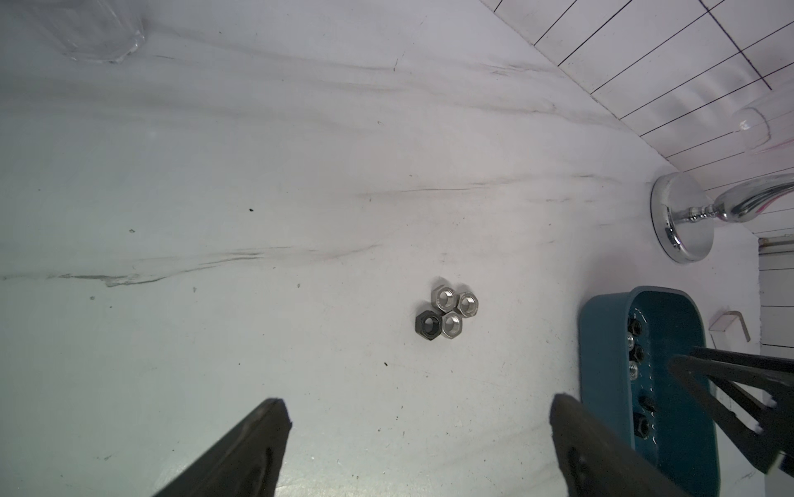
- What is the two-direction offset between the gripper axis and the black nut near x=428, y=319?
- right 21 mm, down 95 mm
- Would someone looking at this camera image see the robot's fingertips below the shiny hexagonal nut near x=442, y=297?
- yes
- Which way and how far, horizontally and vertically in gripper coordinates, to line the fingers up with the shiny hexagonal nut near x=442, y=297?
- right 36 mm, down 82 mm
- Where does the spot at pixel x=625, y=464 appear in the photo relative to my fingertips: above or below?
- below
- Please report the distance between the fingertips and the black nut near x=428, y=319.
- 183 mm
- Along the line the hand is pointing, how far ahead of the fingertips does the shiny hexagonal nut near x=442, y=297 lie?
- 171 mm
